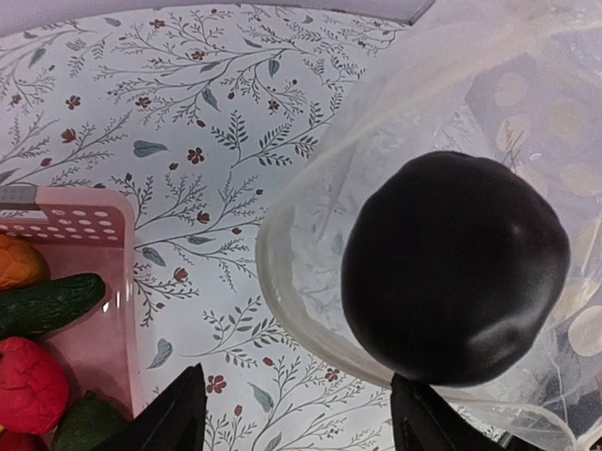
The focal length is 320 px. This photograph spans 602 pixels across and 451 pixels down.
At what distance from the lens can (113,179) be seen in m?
0.244

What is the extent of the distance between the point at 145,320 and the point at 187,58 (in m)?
0.273

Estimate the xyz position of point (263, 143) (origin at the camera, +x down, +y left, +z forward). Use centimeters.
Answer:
(-7.8, 3.4, 31.3)

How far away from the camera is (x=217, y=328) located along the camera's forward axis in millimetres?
243

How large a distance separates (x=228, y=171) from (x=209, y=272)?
9.5 centimetres

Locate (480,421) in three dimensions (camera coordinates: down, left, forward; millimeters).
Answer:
(258, -234, 311)

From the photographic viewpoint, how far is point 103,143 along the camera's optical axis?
9.80 inches

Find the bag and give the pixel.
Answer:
(395, 122)

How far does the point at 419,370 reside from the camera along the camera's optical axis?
0.247 feet

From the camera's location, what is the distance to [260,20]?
373 millimetres

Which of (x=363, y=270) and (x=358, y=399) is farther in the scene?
(x=358, y=399)

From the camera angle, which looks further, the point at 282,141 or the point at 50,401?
the point at 282,141

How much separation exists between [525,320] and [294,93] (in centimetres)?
34.0

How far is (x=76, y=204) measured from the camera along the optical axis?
15.4cm

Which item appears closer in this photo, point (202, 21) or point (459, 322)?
point (459, 322)

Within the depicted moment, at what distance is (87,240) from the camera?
20.7cm

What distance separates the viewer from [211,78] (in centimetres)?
31.4

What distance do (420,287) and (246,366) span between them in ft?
0.687
